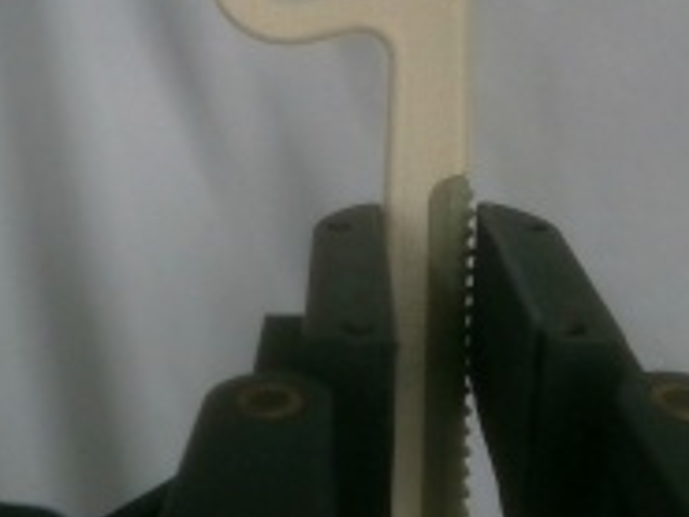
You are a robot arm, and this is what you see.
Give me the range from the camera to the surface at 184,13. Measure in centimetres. ~14 centimetres
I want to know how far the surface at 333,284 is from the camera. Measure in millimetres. ~80 millimetres
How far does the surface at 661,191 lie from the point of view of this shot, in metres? ~0.15 metres
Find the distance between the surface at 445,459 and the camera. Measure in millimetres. ~88 millimetres
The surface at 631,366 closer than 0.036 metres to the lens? No
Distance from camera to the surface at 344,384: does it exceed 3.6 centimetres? Yes
